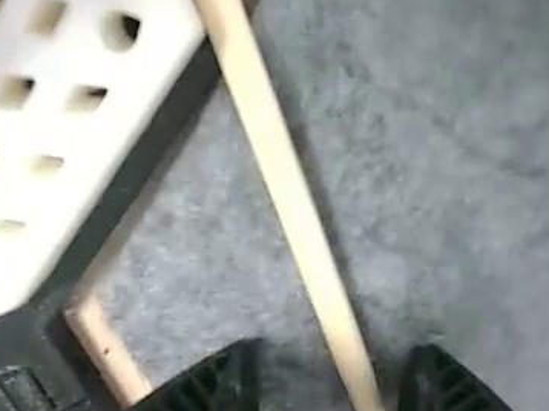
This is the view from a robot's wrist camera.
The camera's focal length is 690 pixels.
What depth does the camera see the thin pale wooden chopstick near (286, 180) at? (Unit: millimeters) 103 mm
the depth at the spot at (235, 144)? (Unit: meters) 0.105 m
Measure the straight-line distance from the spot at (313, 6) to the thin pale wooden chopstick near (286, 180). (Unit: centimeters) 2.4 cm
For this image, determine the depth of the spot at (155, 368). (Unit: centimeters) 11.9 cm
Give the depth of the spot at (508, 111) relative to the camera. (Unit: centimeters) 10.1 cm
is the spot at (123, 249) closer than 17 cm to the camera yes
